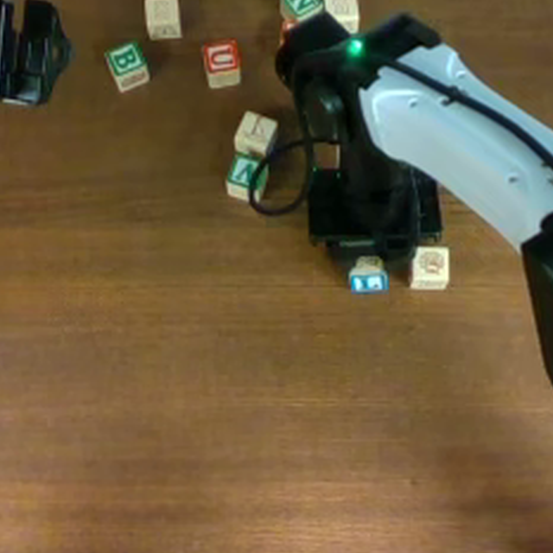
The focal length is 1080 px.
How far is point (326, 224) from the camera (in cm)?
82.2
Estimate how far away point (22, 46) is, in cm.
68.8
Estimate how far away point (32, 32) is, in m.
0.69
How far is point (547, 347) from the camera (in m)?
0.56
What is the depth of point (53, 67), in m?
0.73
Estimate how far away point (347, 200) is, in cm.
79.6
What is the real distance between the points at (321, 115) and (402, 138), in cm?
6.7
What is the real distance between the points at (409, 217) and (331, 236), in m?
0.06
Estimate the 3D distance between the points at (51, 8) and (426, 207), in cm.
32.2
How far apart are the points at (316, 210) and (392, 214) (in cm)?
6.4
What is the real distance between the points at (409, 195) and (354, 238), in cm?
5.4
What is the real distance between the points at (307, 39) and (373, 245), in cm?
16.6
